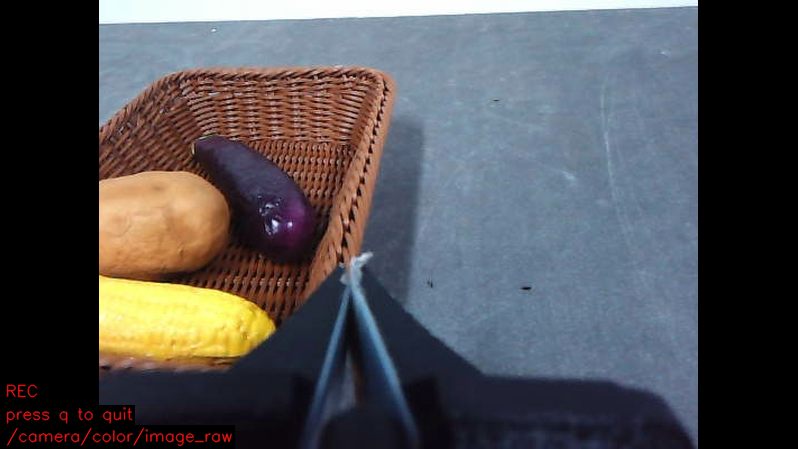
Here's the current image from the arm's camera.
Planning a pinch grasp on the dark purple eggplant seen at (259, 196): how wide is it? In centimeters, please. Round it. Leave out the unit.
4

